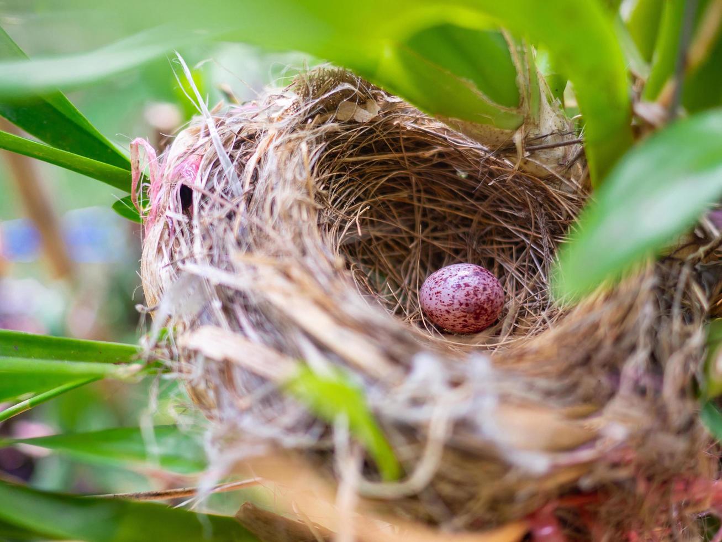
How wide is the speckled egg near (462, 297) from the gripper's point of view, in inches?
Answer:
0.8 inches wide.
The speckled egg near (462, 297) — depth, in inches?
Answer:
8.0 inches or so.
